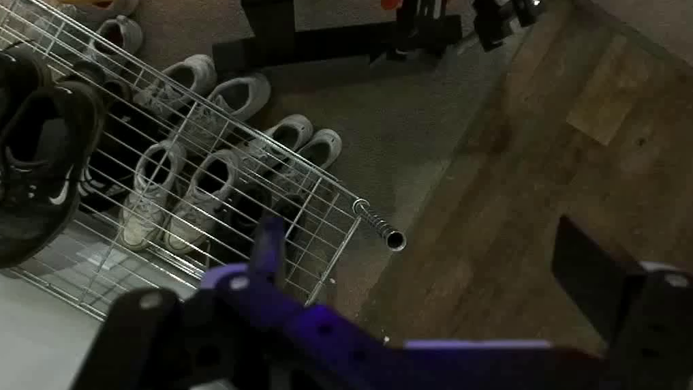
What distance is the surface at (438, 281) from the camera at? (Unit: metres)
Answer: Around 1.507 metres.
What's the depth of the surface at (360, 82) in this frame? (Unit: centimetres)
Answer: About 134.8 centimetres from the camera.
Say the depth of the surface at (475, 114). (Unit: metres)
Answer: It's roughly 1.418 metres from the lens.
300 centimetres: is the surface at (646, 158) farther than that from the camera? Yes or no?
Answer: no
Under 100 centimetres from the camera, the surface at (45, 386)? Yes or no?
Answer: yes
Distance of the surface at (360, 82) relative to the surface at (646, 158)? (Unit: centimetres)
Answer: About 87.9 centimetres apart.
